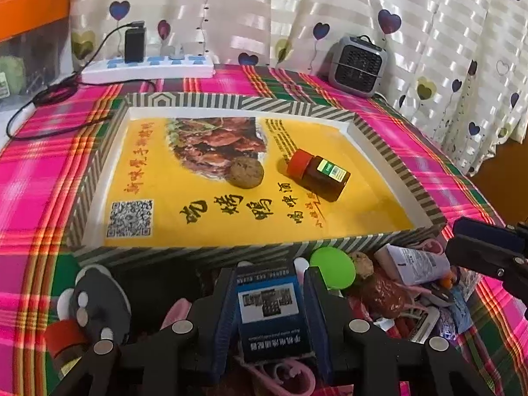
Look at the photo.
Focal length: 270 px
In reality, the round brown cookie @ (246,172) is 3.1 centimetres wide.
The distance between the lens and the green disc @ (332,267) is 17.1 centimetres.
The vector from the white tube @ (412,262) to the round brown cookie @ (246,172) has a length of 15.6 centimetres.
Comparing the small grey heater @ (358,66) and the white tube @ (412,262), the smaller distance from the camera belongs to the white tube.
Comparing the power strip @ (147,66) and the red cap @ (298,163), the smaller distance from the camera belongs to the red cap.
